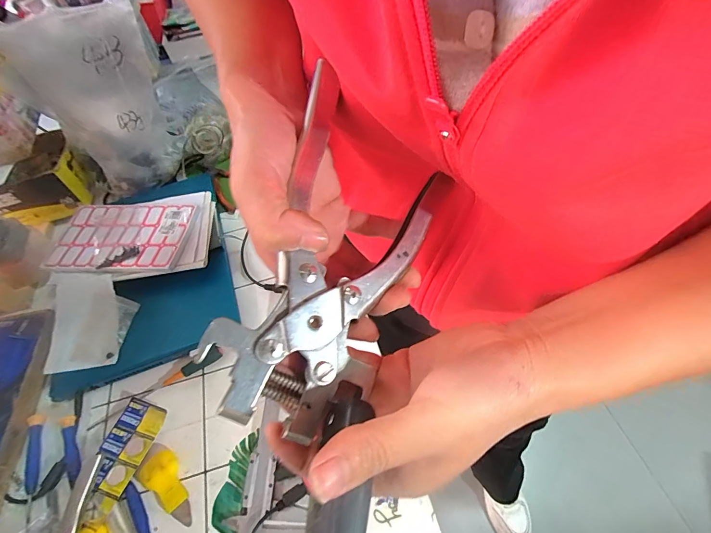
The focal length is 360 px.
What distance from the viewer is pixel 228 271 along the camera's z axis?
51.6cm

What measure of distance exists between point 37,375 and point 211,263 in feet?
0.79

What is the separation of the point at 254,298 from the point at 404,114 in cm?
40.0

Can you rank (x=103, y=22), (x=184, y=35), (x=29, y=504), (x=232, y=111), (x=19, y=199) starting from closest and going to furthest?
(x=232, y=111) → (x=29, y=504) → (x=103, y=22) → (x=19, y=199) → (x=184, y=35)

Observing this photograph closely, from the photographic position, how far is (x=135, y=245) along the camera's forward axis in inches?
19.80

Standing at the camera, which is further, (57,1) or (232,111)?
(57,1)

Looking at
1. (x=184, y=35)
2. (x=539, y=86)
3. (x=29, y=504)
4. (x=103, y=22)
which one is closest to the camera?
(x=539, y=86)

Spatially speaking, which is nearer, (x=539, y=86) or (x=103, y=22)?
(x=539, y=86)

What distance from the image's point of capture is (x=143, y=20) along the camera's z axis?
620mm

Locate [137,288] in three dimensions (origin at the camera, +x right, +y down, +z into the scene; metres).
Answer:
(-0.293, 0.030, 0.480)

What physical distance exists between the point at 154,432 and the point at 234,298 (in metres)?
0.18

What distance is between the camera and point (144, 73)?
572 millimetres

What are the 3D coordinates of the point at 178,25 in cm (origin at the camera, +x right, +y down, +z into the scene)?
(-31.7, -43.2, 64.0)

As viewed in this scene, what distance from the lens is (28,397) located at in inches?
16.67

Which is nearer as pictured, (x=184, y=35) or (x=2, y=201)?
(x=2, y=201)

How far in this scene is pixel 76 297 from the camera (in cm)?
46.8

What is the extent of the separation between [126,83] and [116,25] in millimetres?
76

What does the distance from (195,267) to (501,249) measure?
15.93 inches

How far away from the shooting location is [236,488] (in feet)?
1.22

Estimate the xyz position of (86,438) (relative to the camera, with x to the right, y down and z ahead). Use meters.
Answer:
(-0.312, 0.200, 0.415)

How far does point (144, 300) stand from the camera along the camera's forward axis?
475 mm

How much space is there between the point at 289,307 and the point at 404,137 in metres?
0.10

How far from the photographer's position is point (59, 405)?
0.44 meters
